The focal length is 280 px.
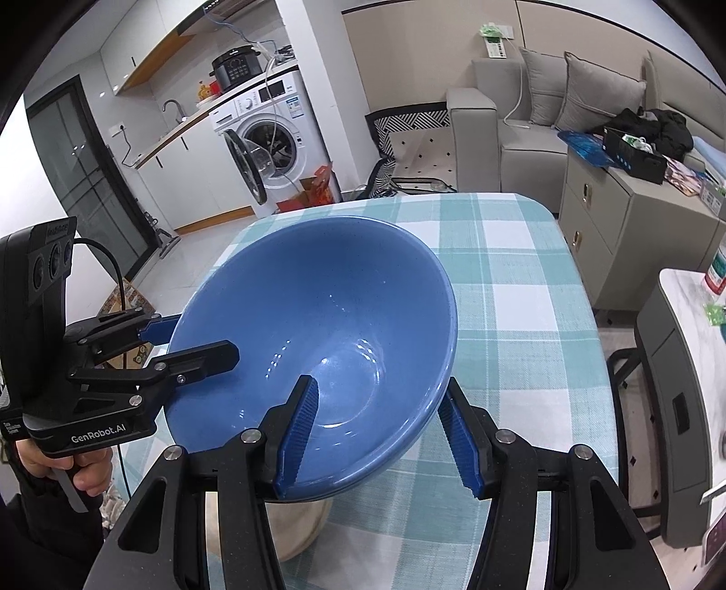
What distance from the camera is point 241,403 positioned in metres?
0.16

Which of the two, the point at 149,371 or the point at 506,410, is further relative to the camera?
the point at 506,410

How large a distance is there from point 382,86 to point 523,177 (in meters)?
1.11

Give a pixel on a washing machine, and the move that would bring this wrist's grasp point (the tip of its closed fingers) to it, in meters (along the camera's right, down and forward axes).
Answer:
[272,132], offset (-0.551, -0.989, 1.027)

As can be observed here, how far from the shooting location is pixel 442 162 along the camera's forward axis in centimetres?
161.5

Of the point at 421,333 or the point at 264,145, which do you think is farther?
the point at 264,145

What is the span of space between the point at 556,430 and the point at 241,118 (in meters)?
1.69

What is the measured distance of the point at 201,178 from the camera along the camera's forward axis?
154.6 centimetres

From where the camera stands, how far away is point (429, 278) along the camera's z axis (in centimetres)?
13.4

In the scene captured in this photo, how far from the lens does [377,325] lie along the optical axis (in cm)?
18.0

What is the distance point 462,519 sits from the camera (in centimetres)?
18.0

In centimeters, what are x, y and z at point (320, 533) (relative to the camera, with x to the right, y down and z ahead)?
(-5.2, 20.1, 19.3)

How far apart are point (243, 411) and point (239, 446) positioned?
10.3 centimetres

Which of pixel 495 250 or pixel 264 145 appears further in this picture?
pixel 264 145

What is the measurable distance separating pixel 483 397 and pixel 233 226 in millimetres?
2044

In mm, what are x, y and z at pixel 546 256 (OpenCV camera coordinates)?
(244, -83, 341)

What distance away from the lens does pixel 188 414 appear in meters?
0.12

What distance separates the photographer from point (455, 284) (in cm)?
34.7
